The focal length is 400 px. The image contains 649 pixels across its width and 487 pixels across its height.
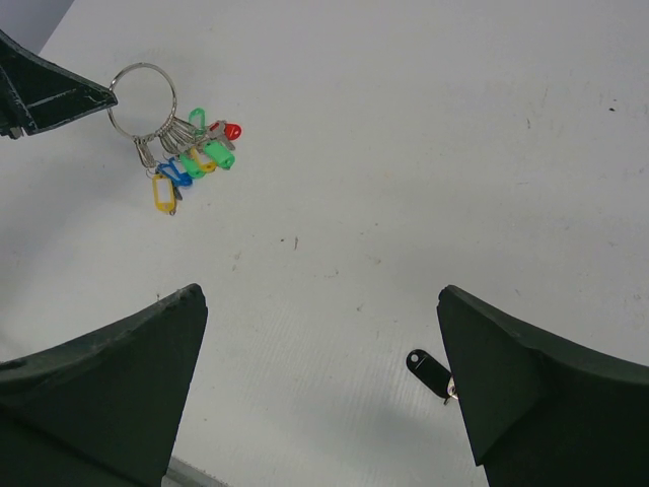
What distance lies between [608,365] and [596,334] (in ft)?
0.948

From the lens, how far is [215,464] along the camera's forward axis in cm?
35.5

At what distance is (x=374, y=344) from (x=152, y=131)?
415mm

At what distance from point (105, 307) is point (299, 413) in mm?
263

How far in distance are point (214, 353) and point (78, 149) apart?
0.390 meters

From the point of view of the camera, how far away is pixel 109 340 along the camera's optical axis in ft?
0.296

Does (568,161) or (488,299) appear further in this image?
(568,161)

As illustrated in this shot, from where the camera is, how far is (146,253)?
464 mm

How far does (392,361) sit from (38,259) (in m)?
0.471

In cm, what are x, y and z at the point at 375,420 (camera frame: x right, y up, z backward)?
(4.2, -14.7, -33.3)

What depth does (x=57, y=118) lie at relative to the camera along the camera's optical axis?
0.363 metres

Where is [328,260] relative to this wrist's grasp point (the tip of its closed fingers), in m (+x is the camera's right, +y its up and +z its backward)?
(0.003, 0.004, -0.248)

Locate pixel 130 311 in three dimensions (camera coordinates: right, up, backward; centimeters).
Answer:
(-22.0, -7.4, -44.0)

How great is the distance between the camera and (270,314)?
15.50 inches

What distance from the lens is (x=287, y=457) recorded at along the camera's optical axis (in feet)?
1.119

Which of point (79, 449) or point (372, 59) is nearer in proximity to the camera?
point (79, 449)

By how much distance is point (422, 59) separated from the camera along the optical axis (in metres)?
0.455

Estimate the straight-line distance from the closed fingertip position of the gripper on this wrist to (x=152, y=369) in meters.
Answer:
0.066

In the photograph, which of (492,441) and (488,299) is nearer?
(492,441)

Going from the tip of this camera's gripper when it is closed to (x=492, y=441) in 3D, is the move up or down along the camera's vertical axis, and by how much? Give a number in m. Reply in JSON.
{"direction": "down", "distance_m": 0.034}

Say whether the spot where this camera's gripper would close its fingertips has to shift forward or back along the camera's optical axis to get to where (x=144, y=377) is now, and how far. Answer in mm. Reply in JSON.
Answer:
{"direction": "back", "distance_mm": 51}

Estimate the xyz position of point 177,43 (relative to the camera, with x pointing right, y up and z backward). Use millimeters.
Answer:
(-225, 308, -593)

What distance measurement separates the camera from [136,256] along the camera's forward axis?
1.531 ft

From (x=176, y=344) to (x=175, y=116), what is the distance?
19.25 inches

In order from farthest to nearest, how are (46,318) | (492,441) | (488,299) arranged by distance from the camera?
(46,318) → (488,299) → (492,441)

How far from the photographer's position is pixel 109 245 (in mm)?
485

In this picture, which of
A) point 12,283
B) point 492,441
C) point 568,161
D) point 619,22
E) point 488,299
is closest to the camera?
point 492,441
